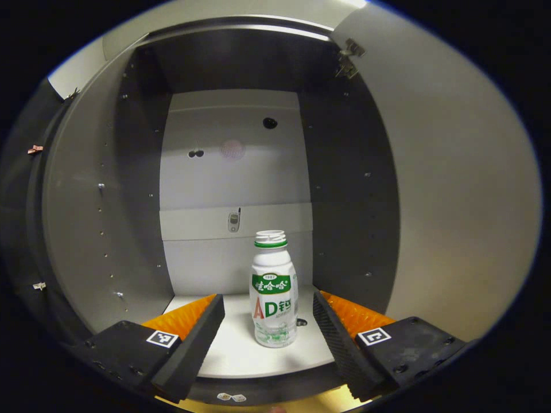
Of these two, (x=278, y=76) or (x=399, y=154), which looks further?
(x=278, y=76)

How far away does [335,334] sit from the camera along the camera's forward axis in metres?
0.081

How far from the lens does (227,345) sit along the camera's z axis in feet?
0.678

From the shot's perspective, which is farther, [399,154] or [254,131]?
[254,131]

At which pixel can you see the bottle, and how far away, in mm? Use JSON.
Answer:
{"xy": [274, 289], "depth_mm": 201}

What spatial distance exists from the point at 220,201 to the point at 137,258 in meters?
0.224

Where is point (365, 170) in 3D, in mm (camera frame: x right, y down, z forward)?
(131, -59, 241)

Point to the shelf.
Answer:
[268, 358]

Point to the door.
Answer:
(451, 189)

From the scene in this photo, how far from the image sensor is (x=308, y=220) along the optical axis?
445 millimetres

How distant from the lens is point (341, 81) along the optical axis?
240mm

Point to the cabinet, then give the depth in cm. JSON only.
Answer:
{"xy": [129, 189], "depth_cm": 22.9}

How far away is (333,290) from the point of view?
1.110 ft

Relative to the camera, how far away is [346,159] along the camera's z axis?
286mm

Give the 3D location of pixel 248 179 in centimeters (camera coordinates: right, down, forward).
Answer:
(-6.2, -7.1, 41.2)

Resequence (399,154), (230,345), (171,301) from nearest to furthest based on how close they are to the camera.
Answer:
(399,154)
(230,345)
(171,301)

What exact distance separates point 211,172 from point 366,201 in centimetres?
32.3

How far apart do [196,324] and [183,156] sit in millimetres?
396

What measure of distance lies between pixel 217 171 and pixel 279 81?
327mm

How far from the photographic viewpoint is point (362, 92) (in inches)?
7.88

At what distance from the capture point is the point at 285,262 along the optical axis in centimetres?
21.6
